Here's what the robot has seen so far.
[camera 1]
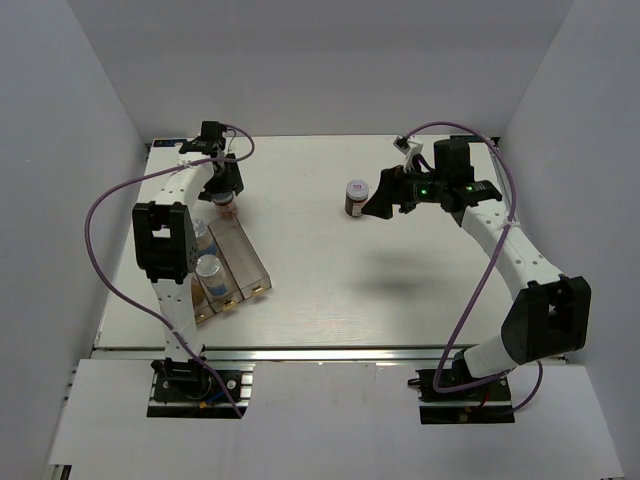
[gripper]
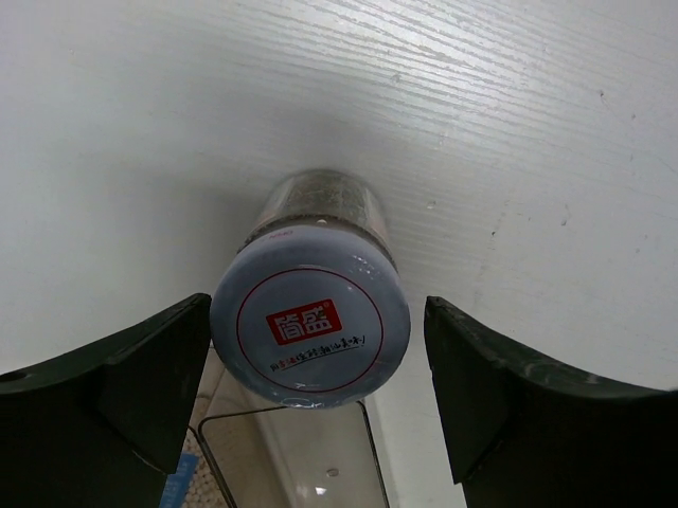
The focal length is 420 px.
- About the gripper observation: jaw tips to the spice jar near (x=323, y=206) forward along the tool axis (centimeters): 1.6
